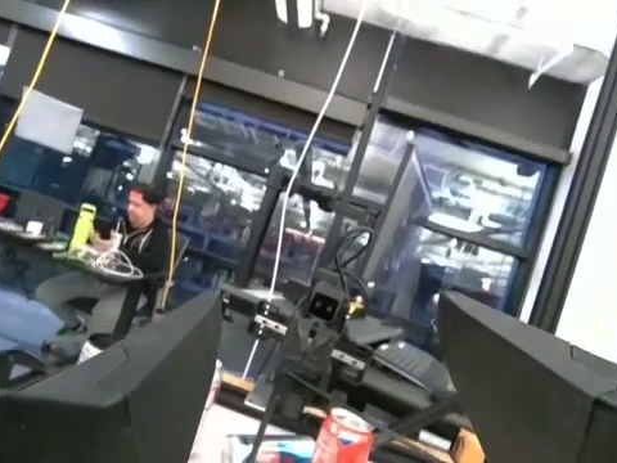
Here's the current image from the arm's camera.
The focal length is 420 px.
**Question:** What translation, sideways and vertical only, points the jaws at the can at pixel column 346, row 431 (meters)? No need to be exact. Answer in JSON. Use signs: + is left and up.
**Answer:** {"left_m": -0.06, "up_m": -0.33}

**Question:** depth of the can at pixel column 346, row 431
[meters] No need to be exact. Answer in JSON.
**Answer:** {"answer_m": 0.49}

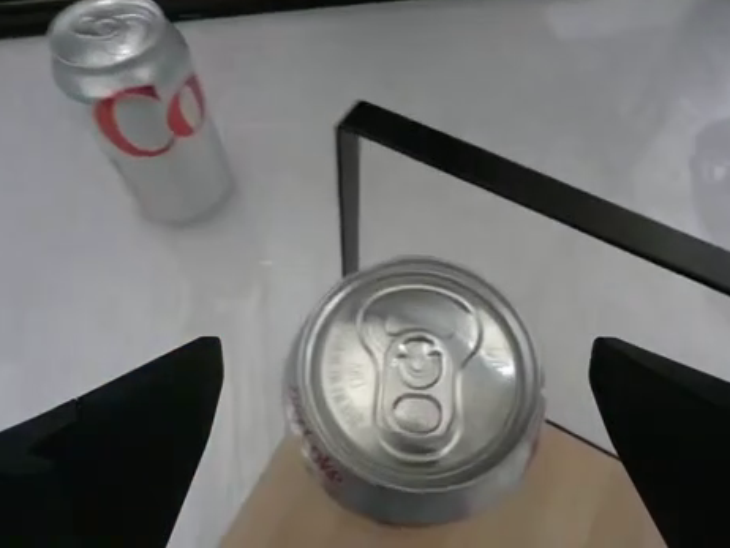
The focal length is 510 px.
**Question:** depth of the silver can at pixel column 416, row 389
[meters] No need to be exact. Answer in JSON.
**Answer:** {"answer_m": 0.11}

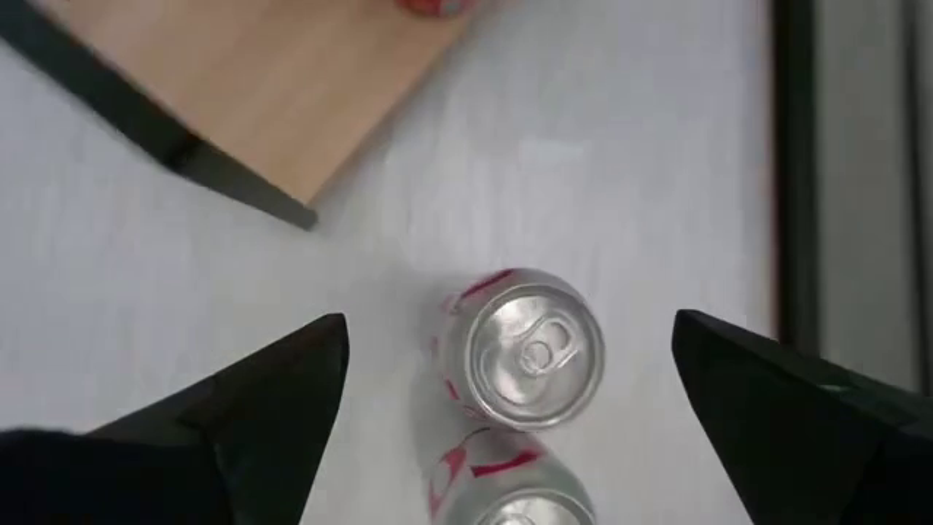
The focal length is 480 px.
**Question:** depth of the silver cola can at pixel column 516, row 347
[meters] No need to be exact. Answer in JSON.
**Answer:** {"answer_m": 0.18}

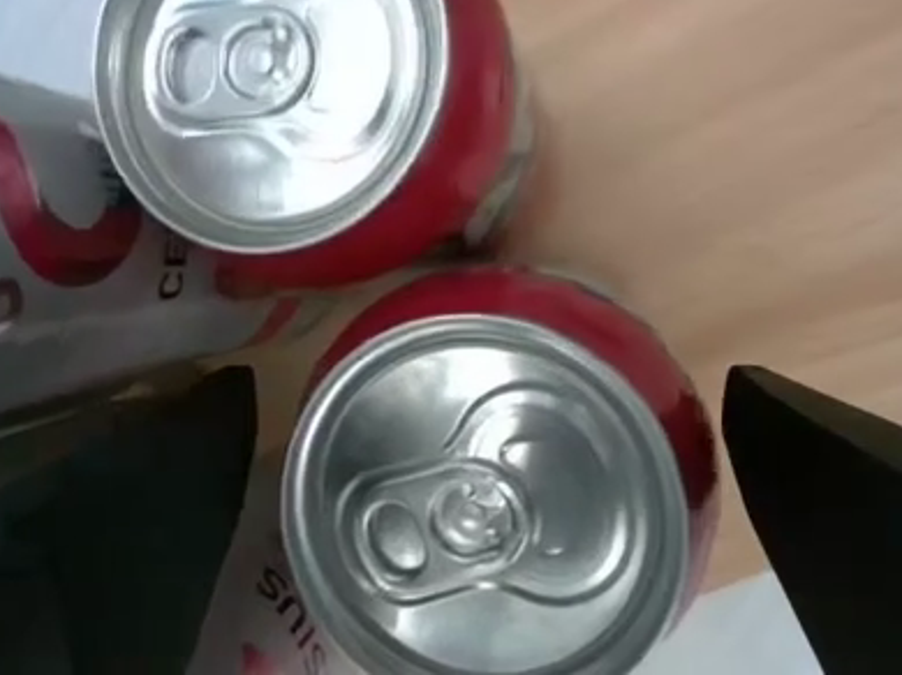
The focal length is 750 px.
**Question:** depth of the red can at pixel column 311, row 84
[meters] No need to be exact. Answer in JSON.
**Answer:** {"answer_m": 0.10}

